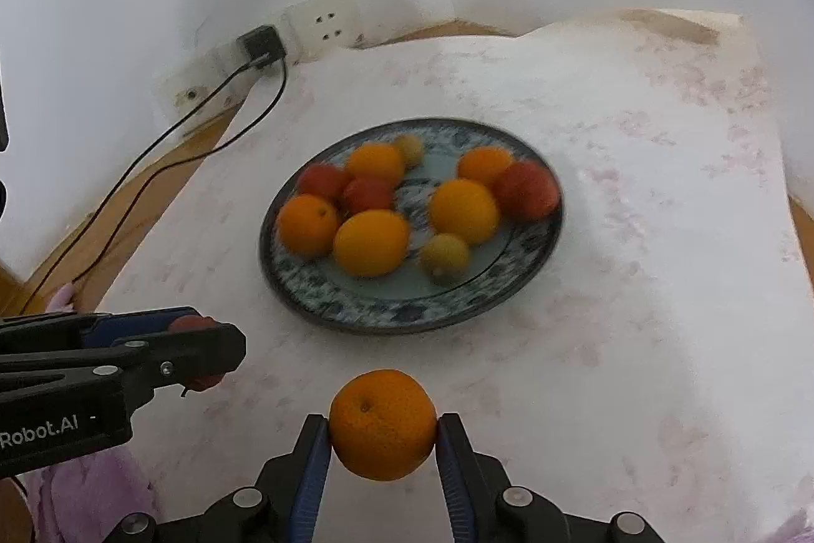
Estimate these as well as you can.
[request] Estimate the true distance between the small yellow fruit seen at (445, 257) and the purple towel seen at (91, 485). [inches] A rough figure will do. Tell me briefly.
[reply] About 9 inches apart.
[request] Find the depth of the blue-patterned plate. [inches] A rough figure will do. Tell me briefly.
[reply] Approximately 7 inches.
[request] Tell me how far into the scene the purple towel sits, measured from the camera. [inches] A rough figure will do. Answer in a sentence.
[reply] I'd say 6 inches.
